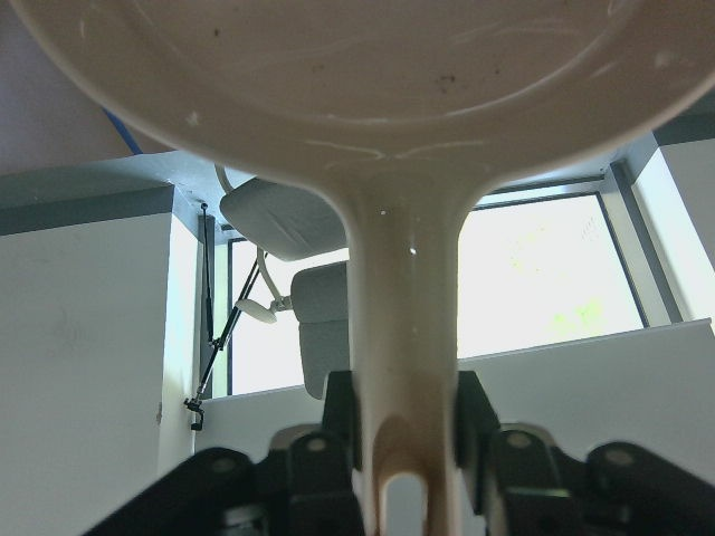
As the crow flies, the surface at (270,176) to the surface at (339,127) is 43mm.
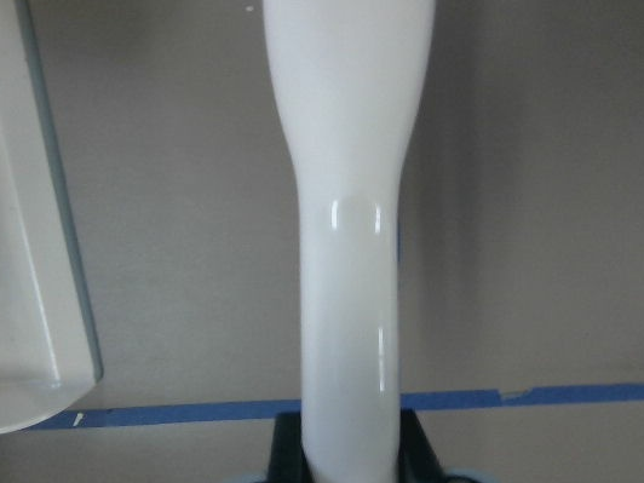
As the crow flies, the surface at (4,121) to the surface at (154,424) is 161mm.
